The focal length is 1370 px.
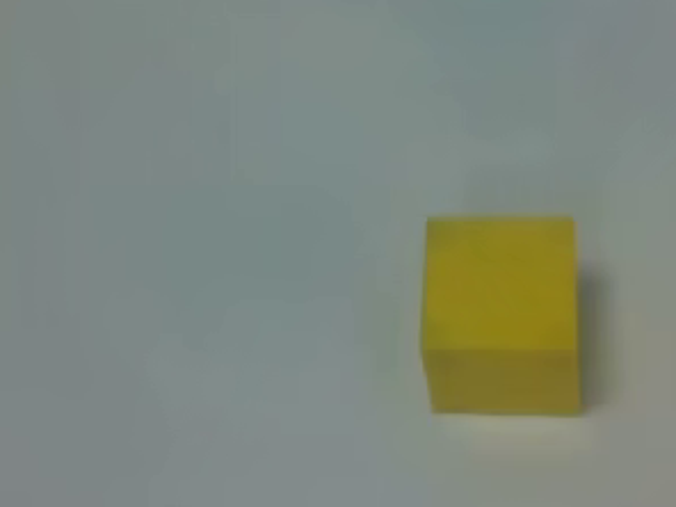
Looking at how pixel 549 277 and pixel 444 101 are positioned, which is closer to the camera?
pixel 549 277

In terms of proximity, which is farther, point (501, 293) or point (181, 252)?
point (181, 252)

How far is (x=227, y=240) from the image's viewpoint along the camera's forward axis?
42.6 cm

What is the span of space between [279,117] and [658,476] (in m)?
0.166

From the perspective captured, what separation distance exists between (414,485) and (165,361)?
0.274 feet

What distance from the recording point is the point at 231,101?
456mm

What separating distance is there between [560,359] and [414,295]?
63 millimetres

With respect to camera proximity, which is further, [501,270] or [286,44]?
[286,44]

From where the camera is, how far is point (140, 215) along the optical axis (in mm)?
437

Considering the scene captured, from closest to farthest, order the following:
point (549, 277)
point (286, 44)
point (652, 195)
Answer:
1. point (549, 277)
2. point (652, 195)
3. point (286, 44)

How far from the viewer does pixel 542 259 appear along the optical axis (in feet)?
1.200

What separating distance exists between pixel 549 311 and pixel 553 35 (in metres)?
0.127

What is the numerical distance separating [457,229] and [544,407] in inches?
2.07

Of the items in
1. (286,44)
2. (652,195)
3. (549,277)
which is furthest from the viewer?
(286,44)

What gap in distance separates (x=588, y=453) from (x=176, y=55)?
0.198 metres

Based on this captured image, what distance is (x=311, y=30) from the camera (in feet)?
1.534

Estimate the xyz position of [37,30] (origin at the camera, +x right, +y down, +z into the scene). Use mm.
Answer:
(-108, -80, 488)

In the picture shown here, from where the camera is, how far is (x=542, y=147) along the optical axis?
16.78 inches

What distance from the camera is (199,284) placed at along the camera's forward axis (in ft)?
1.374

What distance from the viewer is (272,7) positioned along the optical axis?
1.563ft

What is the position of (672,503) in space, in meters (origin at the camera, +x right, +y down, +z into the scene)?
(0.085, 0.063, 0.361)

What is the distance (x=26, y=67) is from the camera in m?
0.480

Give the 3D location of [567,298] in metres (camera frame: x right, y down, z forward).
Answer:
(0.059, 0.011, 0.358)
